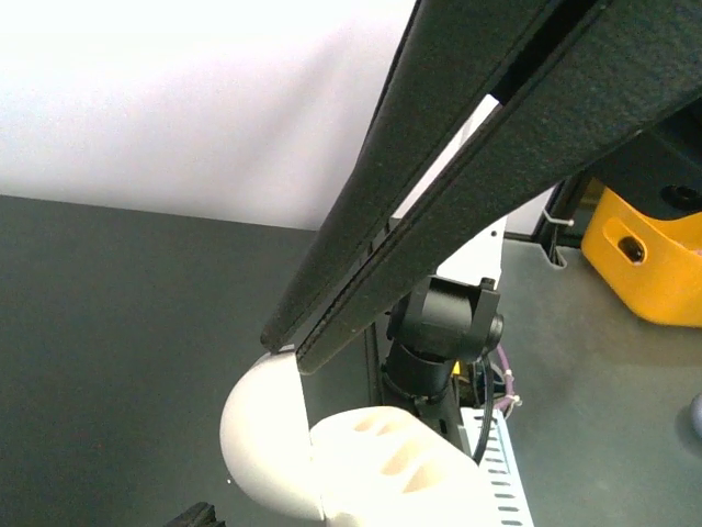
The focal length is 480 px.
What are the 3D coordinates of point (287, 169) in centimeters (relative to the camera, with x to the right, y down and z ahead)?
(-9.1, -13.4, 68.3)

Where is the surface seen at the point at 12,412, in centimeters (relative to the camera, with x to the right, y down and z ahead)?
(-29.0, 12.7, 39.0)

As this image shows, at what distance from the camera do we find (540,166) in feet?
0.19

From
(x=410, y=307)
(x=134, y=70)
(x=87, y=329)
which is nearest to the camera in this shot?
(x=410, y=307)

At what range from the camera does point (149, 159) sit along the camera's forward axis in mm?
664

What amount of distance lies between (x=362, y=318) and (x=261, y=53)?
1.914ft

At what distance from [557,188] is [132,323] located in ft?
1.98

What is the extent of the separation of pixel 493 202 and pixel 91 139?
71.2 cm

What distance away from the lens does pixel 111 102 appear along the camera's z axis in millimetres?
613

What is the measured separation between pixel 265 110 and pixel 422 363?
397 mm

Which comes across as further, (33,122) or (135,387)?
(33,122)

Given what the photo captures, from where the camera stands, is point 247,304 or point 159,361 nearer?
point 159,361

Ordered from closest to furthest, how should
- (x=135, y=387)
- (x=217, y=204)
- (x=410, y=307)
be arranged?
1. (x=410, y=307)
2. (x=135, y=387)
3. (x=217, y=204)

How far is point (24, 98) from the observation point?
60.4 centimetres

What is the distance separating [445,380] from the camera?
1.463ft

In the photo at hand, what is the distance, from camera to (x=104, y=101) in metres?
0.61

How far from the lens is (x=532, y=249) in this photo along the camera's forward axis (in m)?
0.74

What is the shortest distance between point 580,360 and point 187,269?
1.567ft

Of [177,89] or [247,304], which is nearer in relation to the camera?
[247,304]

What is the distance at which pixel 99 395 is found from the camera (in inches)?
16.42

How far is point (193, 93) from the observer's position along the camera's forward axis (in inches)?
24.09

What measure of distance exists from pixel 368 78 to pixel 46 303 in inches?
18.14

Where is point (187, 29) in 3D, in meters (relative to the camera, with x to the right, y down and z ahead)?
(-0.198, -0.282, 0.565)
